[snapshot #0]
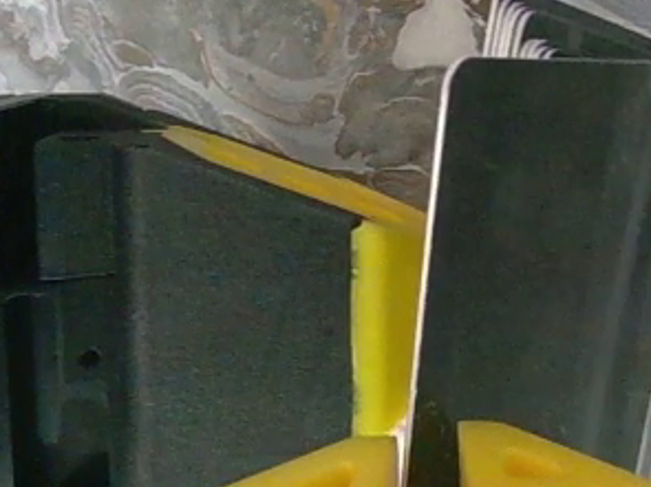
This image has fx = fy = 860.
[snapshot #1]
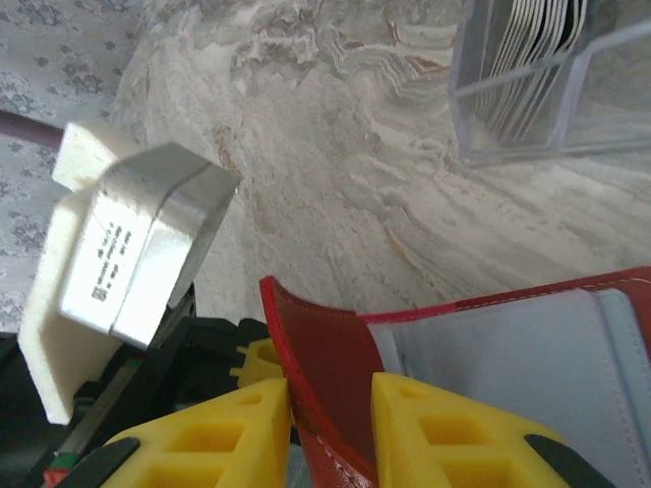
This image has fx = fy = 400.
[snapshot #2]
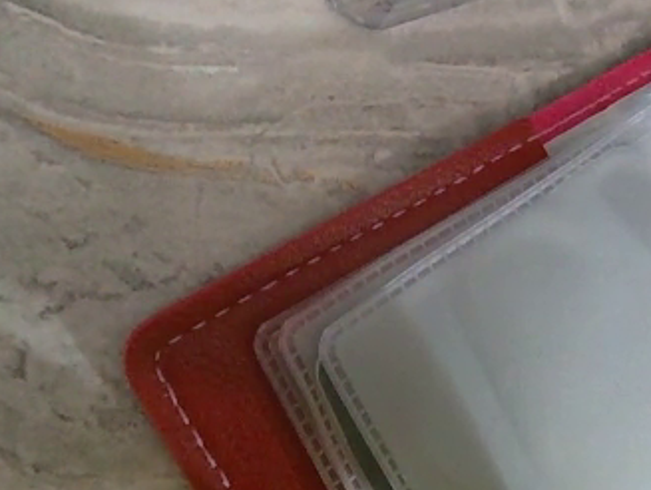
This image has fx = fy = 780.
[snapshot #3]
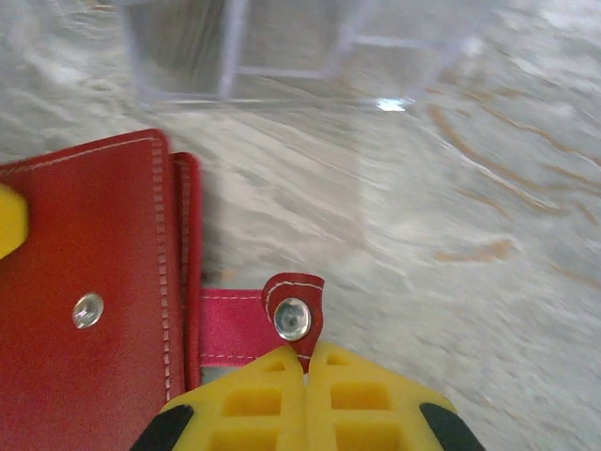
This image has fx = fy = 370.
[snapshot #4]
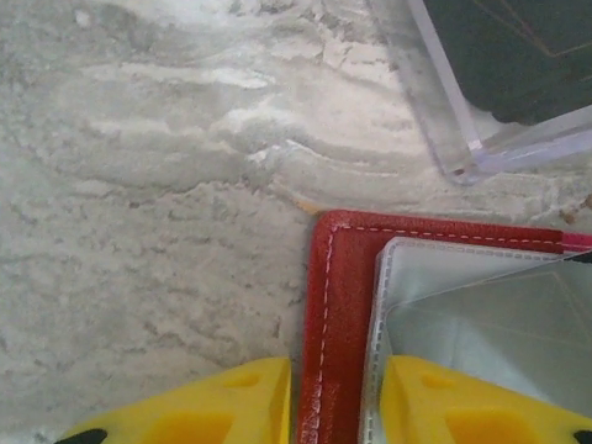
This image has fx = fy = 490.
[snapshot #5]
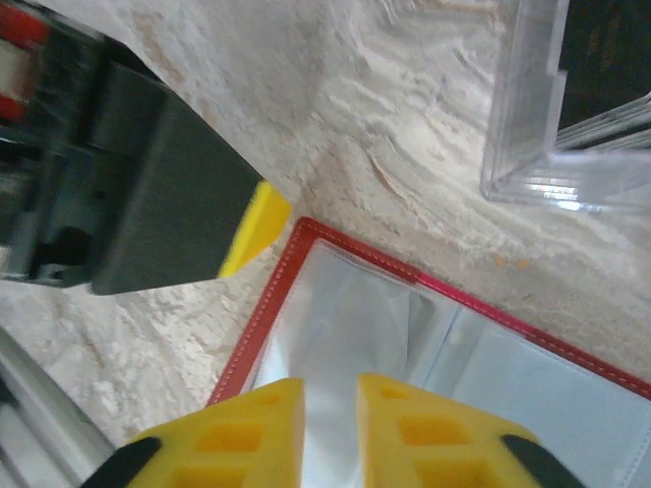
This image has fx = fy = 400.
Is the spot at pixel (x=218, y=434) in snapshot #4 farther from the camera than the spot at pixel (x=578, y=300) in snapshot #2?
no
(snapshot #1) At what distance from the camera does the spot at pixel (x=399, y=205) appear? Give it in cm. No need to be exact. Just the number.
17
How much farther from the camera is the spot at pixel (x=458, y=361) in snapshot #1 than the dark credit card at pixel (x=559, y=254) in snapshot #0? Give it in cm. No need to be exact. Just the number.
4
